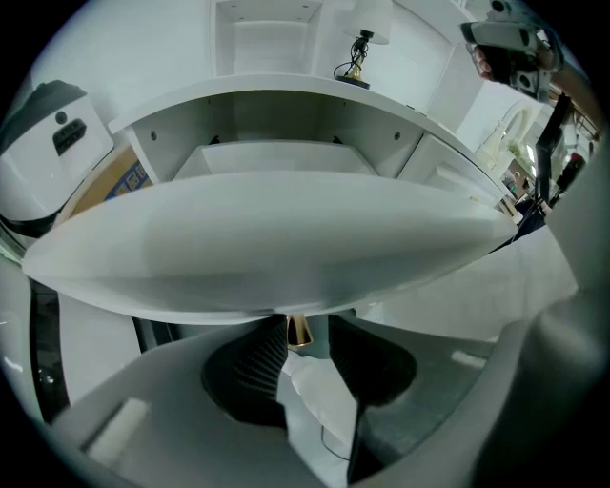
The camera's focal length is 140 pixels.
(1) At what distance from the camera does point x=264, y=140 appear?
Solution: roughly 245 millimeters
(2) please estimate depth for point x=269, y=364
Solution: roughly 71 millimeters
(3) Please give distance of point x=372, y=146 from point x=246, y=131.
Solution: roughly 543 millimeters
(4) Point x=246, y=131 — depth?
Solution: roughly 490 millimeters
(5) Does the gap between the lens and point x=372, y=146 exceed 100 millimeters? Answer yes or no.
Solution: yes
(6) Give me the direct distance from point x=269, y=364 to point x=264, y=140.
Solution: roughly 339 millimeters
